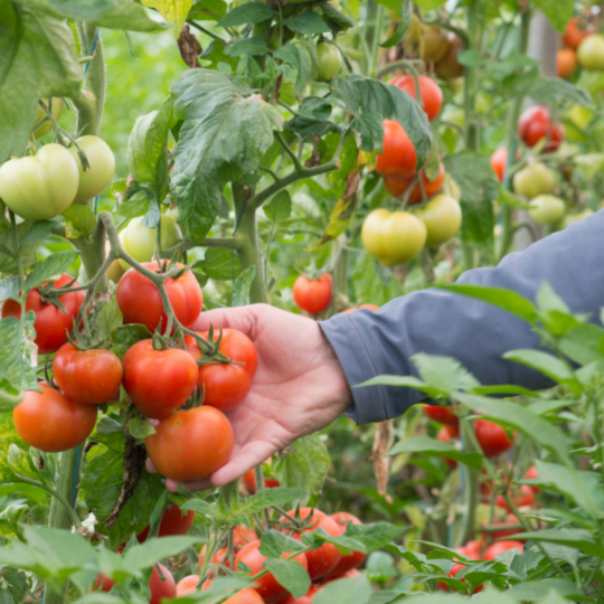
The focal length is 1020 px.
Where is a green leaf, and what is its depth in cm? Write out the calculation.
Position in the image: (216, 143)
Opposite edges: (191, 239), (232, 78)
Apparent size = sqrt((232 - 191)**2 + (239 - 78)**2) = 166 px
Real size ~ 13.9 cm
Distance = focal length * real size / apparent size = 1020 * 13.9 / 166 = 85.4 cm
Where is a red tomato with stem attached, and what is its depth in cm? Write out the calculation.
Position in the image: (226, 375)
Opposite edges: (226, 329), (226, 411)
Apparent size = 411 - 329 = 82 px
Real size ~ 6.9 cm
Distance = focal length * real size / apparent size = 1020 * 6.9 / 82 = 85.8 cm
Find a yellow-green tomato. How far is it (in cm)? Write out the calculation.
Position in the image: (95, 167)
Opposite edges: (91, 198), (96, 137)
Apparent size = sqrt((96 - 91)**2 + (198 - 137)**2) = 61 px
Real size ~ 5.0 cm
Distance = focal length * real size / apparent size = 1020 * 5.0 / 61 = 83.6 cm
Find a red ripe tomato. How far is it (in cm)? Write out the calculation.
Position in the image: (190, 443)
Opposite edges: (151, 458), (232, 428)
Apparent size = sqrt((232 - 151)**2 + (458 - 428)**2) = 86 px
Real size ~ 6.9 cm
Distance = focal length * real size / apparent size = 1020 * 6.9 / 86 = 81.8 cm
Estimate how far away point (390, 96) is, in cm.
97.2
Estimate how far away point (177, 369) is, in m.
0.785
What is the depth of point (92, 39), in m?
0.838
